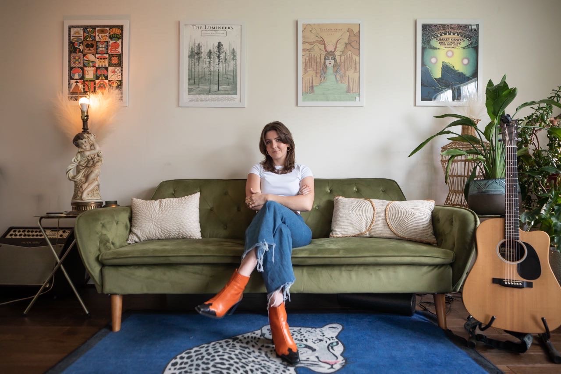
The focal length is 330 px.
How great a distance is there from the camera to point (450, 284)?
171cm

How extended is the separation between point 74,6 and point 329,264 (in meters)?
2.86

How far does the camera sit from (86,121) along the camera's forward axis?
247 cm

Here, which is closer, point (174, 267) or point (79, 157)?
point (174, 267)

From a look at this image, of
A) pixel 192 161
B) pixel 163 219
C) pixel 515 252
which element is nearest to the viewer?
pixel 515 252

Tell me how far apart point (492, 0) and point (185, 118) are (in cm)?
266

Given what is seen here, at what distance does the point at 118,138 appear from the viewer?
2.69 m

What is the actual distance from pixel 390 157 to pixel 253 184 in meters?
1.23

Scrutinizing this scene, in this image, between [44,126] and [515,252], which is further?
[44,126]

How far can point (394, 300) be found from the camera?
1.91 meters

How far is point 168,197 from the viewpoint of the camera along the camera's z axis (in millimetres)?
2404

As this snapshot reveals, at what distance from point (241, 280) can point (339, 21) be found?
2.17 metres

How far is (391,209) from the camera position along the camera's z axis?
6.84ft

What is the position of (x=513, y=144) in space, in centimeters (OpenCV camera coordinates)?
(120, -22, 171)

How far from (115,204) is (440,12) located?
113 inches

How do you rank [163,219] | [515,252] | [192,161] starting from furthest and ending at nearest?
[192,161] → [163,219] → [515,252]

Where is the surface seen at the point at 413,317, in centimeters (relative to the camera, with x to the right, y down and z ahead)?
(77, 75, 192)

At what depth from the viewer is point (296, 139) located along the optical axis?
2.69m

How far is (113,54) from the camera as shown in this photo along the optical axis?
2691mm

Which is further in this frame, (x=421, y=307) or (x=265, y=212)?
(x=421, y=307)

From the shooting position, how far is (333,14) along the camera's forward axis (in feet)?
8.76

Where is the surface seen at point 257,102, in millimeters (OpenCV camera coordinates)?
(-186, -682, 2688)

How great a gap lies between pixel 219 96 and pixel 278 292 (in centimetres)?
175
